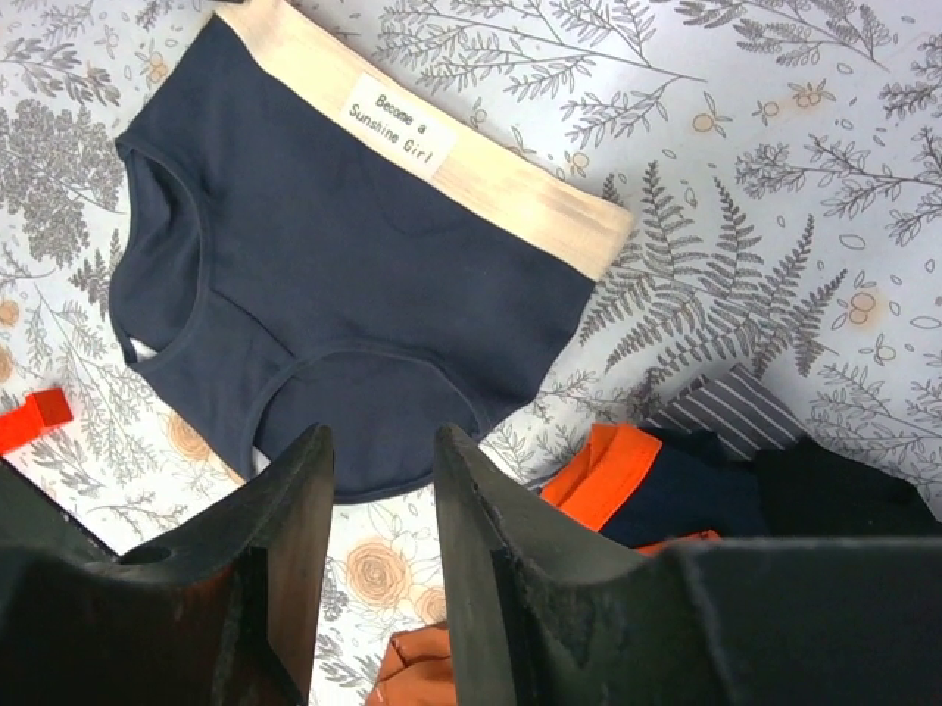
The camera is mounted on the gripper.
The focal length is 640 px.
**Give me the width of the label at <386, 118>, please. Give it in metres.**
0.032 m.

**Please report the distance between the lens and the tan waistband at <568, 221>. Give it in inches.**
12.0 in.

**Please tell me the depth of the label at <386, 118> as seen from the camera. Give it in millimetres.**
337 mm.

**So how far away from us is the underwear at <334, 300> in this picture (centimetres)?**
36.0 cm.

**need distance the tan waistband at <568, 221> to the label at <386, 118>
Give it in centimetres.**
11.2 cm.

